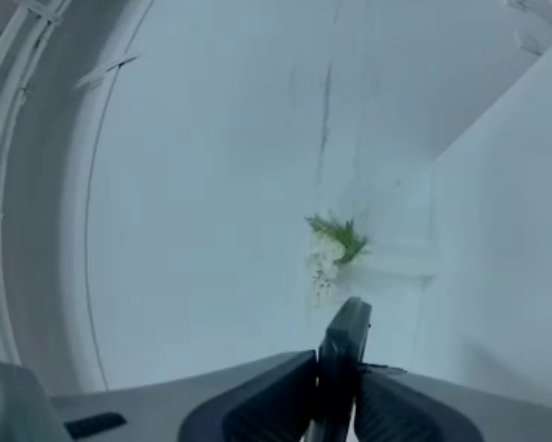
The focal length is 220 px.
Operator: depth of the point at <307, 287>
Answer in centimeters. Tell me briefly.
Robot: From the lens, the point at <307, 287> is about 61.1 cm away.
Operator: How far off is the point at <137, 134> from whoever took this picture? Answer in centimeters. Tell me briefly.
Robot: The camera is separated from the point at <137, 134> by 93.8 cm.
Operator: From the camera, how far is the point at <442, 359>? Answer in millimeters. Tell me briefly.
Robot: From the viewpoint of this photo, the point at <442, 359> is 327 mm away.
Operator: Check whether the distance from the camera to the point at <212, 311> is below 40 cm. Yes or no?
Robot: No
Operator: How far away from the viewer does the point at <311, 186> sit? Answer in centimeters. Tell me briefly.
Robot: Looking through the camera, the point at <311, 186> is about 62.9 cm away.
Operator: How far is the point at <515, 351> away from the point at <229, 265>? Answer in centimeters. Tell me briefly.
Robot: The point at <515, 351> and the point at <229, 265> are 70.8 cm apart.
